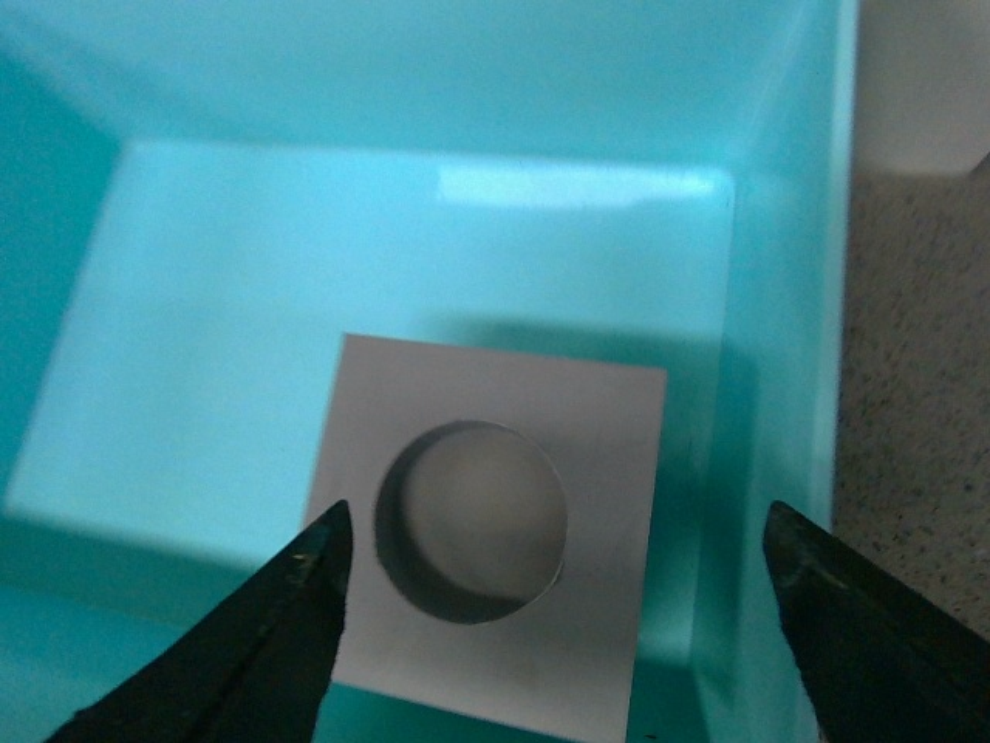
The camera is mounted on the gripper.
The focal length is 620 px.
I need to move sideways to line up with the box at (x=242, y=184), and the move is 130 mm to the left.
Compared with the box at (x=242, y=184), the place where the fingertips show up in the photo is lower.
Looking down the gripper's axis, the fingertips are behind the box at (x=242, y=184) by 224 mm.
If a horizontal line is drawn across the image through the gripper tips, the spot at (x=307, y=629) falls below it.
